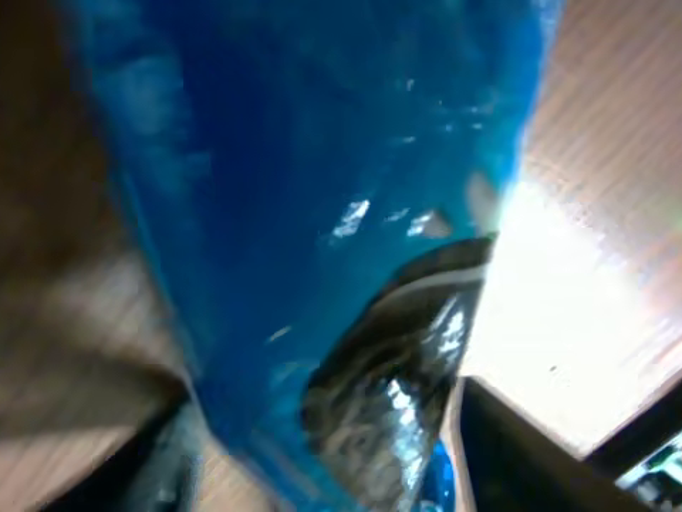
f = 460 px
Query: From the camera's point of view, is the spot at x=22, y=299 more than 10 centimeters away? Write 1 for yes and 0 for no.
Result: 0
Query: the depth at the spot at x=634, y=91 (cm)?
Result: 9.9 centimeters.
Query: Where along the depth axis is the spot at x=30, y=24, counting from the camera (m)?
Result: 0.047 meters.
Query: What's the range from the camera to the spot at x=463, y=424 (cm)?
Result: 8.7 centimeters.
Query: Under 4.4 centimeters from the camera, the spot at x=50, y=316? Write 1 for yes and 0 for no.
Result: 0
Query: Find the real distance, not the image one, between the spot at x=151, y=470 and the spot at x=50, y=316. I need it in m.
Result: 0.028 meters.
